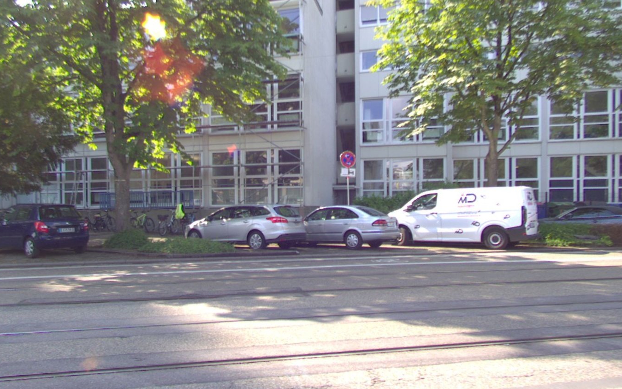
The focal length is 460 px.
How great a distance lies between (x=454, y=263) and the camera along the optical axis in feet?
33.8

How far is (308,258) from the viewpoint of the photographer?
40.4ft

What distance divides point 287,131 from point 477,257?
13251 mm

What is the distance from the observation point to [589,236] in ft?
50.2

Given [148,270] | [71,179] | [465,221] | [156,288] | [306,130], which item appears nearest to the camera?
[156,288]

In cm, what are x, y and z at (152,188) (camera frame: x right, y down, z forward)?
(-856, -32, 2439)

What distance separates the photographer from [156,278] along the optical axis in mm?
9364

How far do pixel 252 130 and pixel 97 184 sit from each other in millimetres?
9635

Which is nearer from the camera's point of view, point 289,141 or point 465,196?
point 465,196

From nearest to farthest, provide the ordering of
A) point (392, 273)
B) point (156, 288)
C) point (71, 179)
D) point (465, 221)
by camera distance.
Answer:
point (156, 288) → point (392, 273) → point (465, 221) → point (71, 179)

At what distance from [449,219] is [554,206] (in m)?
3.00

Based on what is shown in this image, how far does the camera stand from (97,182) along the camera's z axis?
28.6 metres

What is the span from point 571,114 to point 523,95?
49.8 feet

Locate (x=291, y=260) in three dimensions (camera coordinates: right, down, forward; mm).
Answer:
(-512, 1682, 11939)

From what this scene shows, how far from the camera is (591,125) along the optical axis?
28.0 meters

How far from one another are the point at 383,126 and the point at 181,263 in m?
19.9

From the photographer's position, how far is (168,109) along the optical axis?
46.7 ft

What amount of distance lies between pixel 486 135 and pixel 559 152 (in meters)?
4.13

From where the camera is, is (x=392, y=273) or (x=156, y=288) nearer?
(x=156, y=288)

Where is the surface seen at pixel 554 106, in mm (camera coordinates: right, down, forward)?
(14337, -5010, 28319)

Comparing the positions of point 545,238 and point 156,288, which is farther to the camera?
point 545,238

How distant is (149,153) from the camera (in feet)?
47.0

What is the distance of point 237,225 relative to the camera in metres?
14.2
